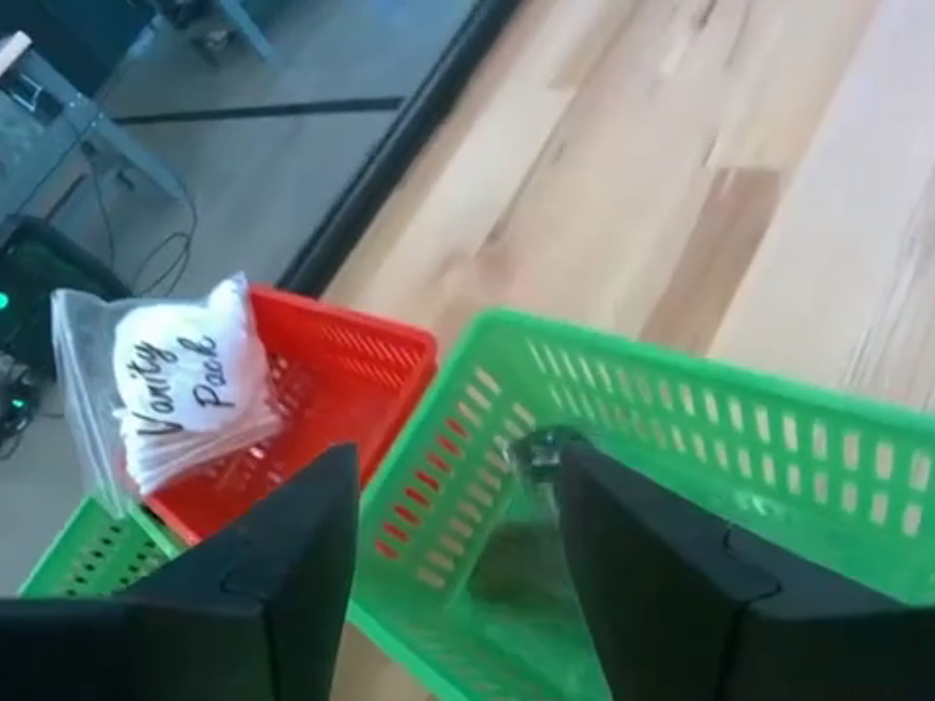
Query: Calculate the gripper-frame translation, excluding approach, that aligns the gripper with the green bin at [881, 487]. Give it in metres. Answer in JSON. Count left and up as positive.
Result: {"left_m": -0.108, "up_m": -0.029}
Query: If I'm looking through this camera, how far away is the green bin at [881, 487] (metres)? Answer in JSON.
Result: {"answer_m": 0.157}
